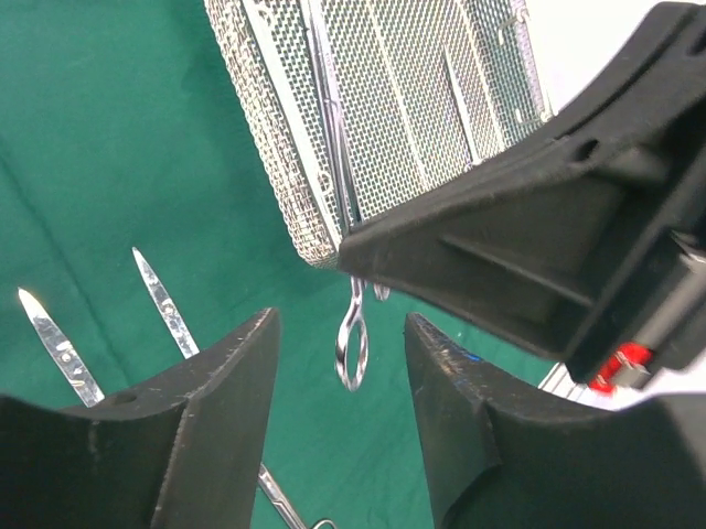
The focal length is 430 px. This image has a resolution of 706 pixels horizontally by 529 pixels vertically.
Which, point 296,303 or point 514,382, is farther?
point 296,303

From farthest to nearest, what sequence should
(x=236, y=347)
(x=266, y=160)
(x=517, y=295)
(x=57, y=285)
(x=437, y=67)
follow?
(x=437, y=67)
(x=266, y=160)
(x=57, y=285)
(x=517, y=295)
(x=236, y=347)

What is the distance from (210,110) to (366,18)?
0.195m

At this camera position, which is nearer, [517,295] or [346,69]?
[517,295]

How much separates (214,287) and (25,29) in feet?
0.623

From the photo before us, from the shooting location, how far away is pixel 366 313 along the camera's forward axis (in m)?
0.391

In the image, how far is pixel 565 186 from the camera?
0.123 meters

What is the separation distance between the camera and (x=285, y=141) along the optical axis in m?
0.294

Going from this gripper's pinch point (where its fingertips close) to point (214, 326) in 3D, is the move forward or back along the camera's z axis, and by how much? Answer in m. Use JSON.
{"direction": "forward", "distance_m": 0.160}

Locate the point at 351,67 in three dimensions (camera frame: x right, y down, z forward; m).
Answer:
(0.006, -0.184, 0.394)

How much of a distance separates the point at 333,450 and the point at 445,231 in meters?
0.282

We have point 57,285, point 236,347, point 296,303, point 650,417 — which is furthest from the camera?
point 296,303

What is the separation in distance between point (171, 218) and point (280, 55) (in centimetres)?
13.2

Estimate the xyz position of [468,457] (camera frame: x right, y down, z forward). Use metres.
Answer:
(0.021, 0.032, 0.073)

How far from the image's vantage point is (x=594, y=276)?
129 millimetres

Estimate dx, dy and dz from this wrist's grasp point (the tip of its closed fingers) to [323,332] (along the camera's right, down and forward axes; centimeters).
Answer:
(-1.6, 3.6, 21.5)

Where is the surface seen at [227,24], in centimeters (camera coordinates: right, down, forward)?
(-7.8, -16.4, 28.8)

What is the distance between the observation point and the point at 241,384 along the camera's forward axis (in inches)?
3.74

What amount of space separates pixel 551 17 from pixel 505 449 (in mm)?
621

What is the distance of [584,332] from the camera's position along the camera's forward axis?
0.430 ft

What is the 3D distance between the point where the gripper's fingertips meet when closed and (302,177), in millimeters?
168

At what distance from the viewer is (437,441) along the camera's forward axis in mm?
97

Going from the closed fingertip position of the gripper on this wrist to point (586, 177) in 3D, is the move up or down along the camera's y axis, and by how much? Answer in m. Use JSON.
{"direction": "up", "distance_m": 0.043}

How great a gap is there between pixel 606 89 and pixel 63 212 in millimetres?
280

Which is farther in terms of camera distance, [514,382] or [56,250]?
[56,250]

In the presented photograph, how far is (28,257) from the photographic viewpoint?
0.808 feet

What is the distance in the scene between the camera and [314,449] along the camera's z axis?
1.156 ft
